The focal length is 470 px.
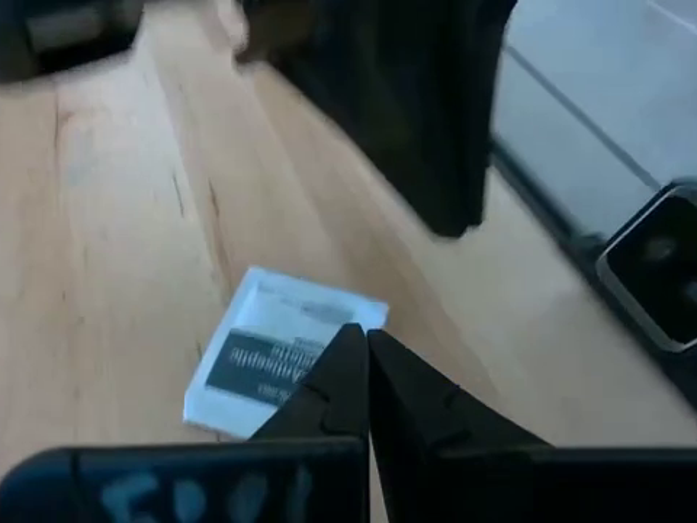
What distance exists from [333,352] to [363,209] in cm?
10.8

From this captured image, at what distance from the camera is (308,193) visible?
191 millimetres

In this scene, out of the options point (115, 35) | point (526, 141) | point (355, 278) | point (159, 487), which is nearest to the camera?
point (159, 487)

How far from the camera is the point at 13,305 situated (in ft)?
0.437

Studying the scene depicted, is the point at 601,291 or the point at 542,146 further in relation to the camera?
the point at 542,146

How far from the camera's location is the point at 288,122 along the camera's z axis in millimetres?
218

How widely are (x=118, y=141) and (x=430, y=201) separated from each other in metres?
0.132

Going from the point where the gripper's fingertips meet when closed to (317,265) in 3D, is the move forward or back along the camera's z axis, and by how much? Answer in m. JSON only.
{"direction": "forward", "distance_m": 0.058}

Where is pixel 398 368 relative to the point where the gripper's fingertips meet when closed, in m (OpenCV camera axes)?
(0.004, -0.001, -0.026)

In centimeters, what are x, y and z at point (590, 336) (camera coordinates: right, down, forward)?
(8.7, 2.7, 17.4)

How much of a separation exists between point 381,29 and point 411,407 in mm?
79

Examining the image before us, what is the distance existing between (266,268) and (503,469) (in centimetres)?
12.8

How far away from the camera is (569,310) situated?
18.0cm

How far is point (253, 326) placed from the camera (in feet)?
0.476

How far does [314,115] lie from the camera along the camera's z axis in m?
0.226

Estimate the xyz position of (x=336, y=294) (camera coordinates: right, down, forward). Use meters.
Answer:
(-0.004, 0.011, 0.159)

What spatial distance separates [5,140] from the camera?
0.571 feet

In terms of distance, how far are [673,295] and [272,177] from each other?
150 mm

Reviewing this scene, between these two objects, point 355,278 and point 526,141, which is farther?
point 526,141

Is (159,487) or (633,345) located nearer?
(159,487)

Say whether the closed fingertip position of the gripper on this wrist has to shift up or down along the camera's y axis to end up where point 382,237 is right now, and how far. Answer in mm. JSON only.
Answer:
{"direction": "up", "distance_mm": 29}

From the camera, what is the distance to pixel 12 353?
12.5 centimetres

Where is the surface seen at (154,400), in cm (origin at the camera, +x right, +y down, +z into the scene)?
(-5.3, 3.8, 12.5)

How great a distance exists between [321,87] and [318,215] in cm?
6.6

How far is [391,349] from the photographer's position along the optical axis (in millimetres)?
93

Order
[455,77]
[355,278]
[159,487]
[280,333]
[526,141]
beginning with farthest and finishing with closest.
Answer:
[526,141]
[355,278]
[280,333]
[455,77]
[159,487]

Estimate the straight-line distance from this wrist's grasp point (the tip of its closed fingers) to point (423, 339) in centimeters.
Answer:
5.2
